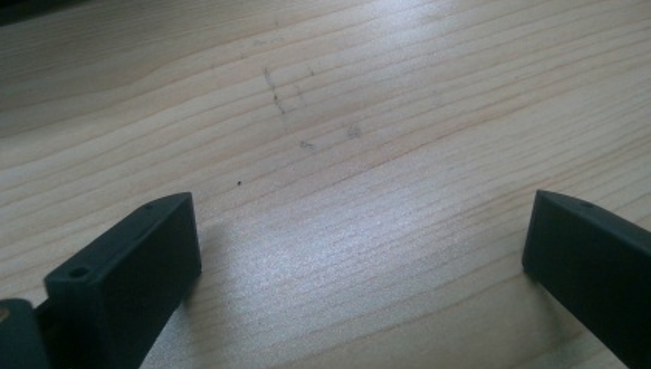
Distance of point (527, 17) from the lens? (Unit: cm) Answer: approx. 14.6 cm
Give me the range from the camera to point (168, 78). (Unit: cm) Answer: approx. 13.4 cm
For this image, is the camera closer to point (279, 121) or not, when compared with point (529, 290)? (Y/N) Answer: N
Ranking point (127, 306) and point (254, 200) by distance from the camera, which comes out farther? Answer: point (254, 200)
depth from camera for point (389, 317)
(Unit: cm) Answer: approx. 9.7 cm
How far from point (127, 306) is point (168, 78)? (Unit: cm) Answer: approx. 10.1 cm
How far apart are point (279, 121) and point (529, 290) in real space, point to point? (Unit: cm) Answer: approx. 9.8 cm
